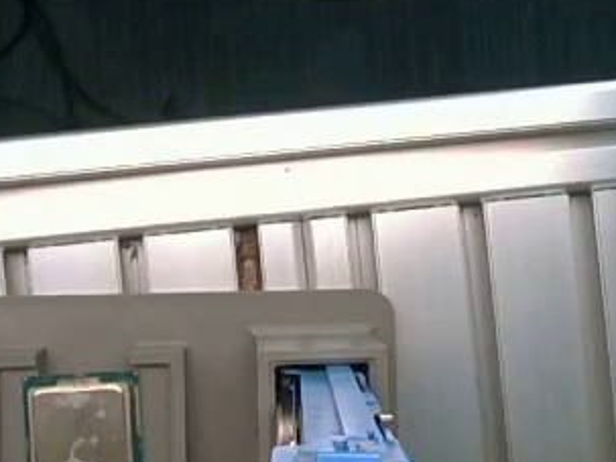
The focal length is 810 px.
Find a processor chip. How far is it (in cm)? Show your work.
Location: (82, 416)
Edge pixels: (30, 434), (139, 428)
Apparent size = √((139 − 30)² + (434 − 428)²) = 109 px
Actual size ≈ 3.5 cm
Distance = focal length × actual size ÷ apparent size = 810 × 3.5 ÷ 109 = 26.0 cm
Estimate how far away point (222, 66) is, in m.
1.11
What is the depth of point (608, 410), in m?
0.28
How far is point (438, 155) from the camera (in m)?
0.28
